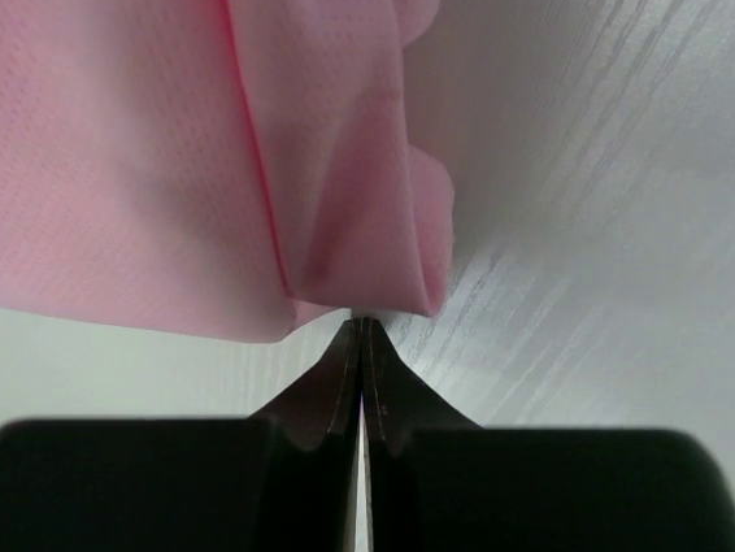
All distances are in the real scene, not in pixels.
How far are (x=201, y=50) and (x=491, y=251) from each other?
83 millimetres

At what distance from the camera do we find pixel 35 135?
9.5 centimetres

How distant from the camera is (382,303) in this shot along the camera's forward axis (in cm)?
12.3

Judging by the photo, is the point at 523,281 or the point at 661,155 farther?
the point at 523,281

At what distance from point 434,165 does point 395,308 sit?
35 mm

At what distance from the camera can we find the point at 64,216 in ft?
0.347

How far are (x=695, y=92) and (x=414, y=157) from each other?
0.184 ft

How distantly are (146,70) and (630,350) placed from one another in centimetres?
13.7

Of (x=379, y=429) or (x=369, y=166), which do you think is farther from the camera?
(x=369, y=166)

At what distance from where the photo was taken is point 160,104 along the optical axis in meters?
0.091

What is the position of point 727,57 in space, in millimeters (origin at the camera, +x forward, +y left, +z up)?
(92, -65, 40)

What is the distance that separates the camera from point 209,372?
0.208 m

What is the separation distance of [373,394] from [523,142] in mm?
64

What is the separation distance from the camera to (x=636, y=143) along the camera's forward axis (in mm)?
106

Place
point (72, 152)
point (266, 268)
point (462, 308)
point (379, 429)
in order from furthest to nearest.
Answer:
point (462, 308), point (266, 268), point (72, 152), point (379, 429)

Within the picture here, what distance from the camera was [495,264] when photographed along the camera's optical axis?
0.135m

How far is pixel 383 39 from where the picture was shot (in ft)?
0.296

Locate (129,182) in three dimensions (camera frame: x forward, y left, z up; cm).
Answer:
(10.0, 4.7, 1.8)

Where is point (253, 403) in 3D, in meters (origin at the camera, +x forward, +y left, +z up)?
(0.214, 0.048, -0.054)

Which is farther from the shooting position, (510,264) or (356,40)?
(510,264)

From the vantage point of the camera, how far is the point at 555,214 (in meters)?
0.122

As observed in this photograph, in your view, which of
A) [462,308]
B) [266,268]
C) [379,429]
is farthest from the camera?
[462,308]
